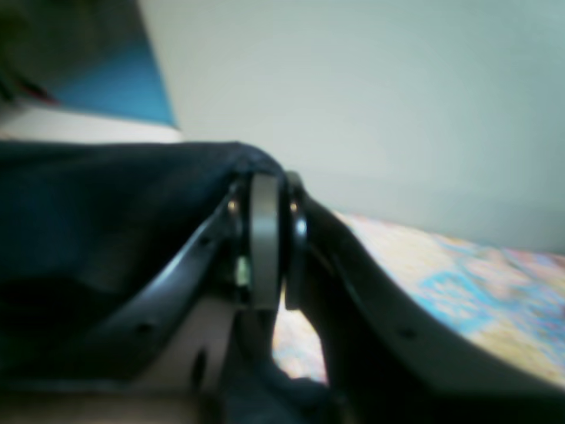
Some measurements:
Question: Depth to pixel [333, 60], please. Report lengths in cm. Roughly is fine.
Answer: About 45 cm.

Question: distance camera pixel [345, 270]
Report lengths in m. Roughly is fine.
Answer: The camera is 0.07 m from pixel [345, 270].

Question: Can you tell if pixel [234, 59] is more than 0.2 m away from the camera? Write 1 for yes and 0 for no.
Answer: 1

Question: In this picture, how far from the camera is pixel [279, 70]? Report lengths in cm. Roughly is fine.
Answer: 48 cm from the camera.

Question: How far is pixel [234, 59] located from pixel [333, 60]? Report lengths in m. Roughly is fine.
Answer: Close to 0.15 m.

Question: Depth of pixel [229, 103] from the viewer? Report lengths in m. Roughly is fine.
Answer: About 0.54 m.

